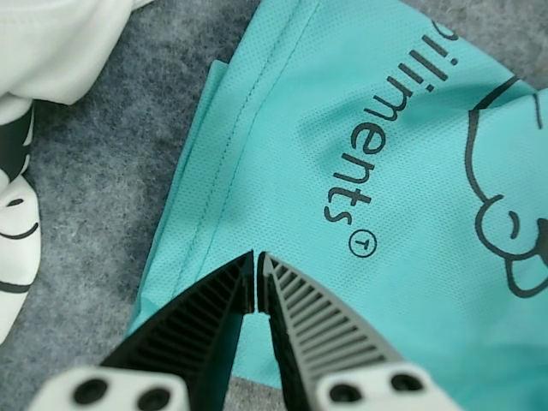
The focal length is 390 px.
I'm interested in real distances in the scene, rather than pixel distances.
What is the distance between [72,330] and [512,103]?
0.197 m

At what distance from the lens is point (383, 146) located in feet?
0.485

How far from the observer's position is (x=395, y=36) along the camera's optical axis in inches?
5.62

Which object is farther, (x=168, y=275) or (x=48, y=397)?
(x=168, y=275)

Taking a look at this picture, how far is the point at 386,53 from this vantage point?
0.144 meters

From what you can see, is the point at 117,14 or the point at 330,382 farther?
the point at 117,14

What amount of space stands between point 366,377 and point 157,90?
0.123 m

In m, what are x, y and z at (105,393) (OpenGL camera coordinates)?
(-0.030, -0.035, -0.072)

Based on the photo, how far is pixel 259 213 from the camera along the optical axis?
14.4 centimetres

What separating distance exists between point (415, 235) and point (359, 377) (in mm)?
91

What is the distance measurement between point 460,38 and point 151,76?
117 millimetres

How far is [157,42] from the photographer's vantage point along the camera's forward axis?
0.147 m

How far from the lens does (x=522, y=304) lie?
0.160 meters

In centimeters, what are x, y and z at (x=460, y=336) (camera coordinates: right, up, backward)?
(7.9, -5.5, -16.1)

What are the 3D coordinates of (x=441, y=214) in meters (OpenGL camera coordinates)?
(0.068, -0.005, -0.153)

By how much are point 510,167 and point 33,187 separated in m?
0.185

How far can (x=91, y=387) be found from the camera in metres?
0.074

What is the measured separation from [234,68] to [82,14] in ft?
0.167

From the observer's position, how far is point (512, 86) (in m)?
0.150

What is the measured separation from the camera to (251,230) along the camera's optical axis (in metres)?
0.144

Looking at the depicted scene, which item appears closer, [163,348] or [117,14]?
[163,348]
